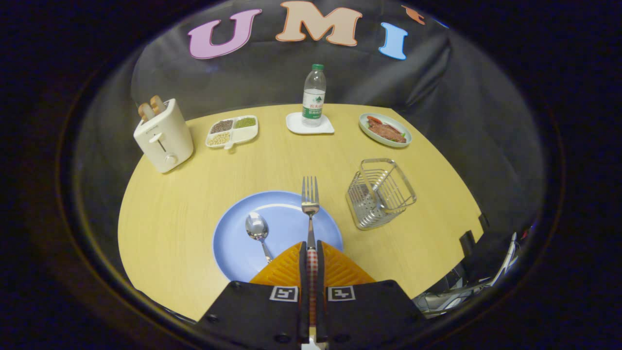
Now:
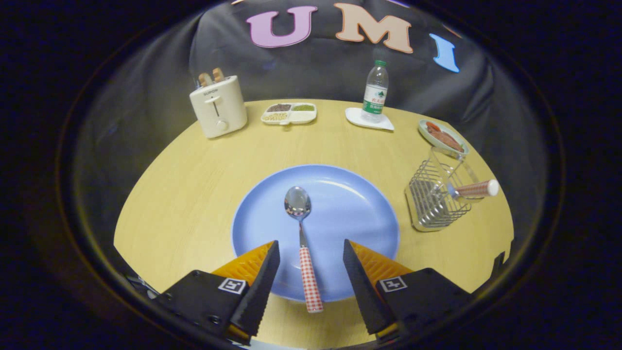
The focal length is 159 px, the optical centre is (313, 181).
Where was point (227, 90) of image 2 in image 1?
[168, 123]
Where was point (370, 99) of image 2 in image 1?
[308, 106]
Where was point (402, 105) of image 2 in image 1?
[344, 98]
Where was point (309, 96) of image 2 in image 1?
[250, 104]
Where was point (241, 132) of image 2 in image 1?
[190, 161]
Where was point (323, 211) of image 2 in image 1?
[279, 231]
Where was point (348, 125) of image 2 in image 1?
[289, 135]
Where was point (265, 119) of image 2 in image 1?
[209, 143]
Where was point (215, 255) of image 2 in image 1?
[212, 280]
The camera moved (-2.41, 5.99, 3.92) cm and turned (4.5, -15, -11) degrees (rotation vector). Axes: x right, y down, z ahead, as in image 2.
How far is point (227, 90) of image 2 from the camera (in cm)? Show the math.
Match in image 1: (168, 123)
Lens distortion: too large to triangulate
Depth ≈ 27.9 cm
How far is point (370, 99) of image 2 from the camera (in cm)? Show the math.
Match in image 1: (308, 106)
Lens distortion: too large to triangulate
Depth ≈ 37.5 cm
